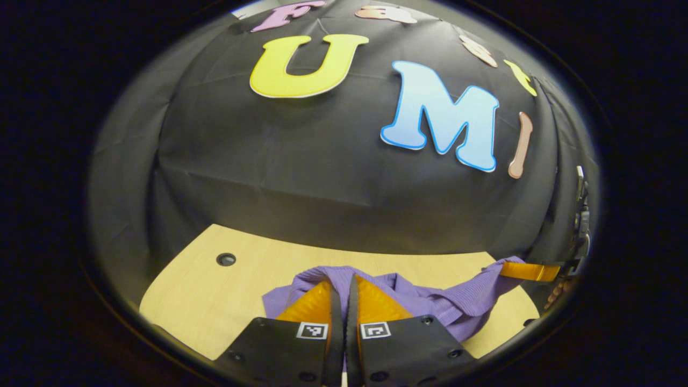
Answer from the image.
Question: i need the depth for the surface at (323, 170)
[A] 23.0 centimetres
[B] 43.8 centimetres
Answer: [B]

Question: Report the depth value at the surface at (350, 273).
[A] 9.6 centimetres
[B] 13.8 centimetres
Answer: [B]

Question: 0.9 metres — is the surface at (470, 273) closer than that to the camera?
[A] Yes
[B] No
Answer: [A]

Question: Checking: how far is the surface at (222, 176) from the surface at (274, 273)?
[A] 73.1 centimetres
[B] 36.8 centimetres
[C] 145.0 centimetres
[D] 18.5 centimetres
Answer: [B]

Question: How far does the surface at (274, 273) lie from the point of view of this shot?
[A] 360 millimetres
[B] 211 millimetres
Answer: [A]

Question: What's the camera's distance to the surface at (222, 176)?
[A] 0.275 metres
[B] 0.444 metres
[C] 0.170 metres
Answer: [B]

